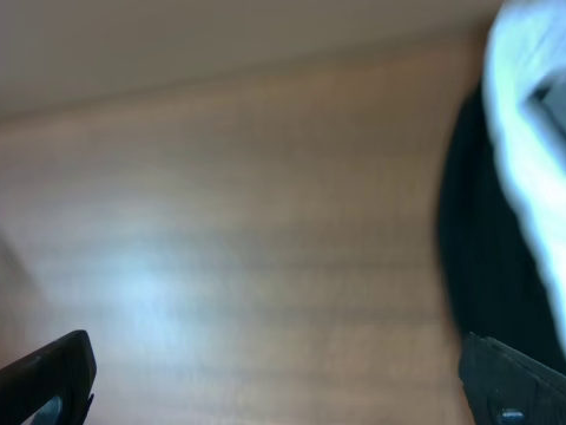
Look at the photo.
| the black garment at pixel (494, 285) distance from fingertips | 0.29 meters. |
